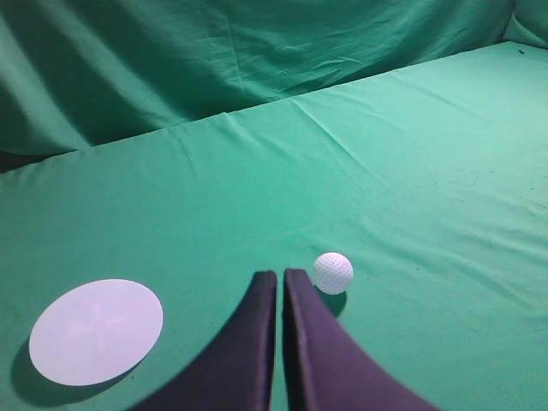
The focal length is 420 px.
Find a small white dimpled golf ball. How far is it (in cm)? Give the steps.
Location: (334, 273)
Edge pixels: (333, 253), (333, 294)
Apparent span = 294 - 253 = 41 px
Real span ≈ 3.9 cm
Distance = focal length * real span / apparent span = 420 * 3.9 / 41 = 40.0 cm
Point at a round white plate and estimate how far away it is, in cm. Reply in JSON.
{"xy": [101, 327], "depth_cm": 40.7}
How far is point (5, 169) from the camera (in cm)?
69.6
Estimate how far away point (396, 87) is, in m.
0.811
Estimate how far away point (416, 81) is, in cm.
82.4
